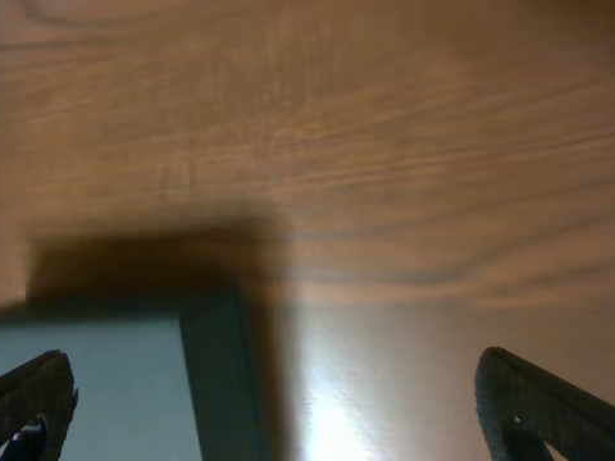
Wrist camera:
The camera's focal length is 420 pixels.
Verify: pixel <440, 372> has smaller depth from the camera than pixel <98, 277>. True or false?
True
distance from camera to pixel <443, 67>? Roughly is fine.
Approximately 245 mm
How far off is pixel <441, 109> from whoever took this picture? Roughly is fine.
Approximately 248 mm
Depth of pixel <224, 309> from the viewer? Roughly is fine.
Approximately 263 mm
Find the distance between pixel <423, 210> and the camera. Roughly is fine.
Approximately 257 mm
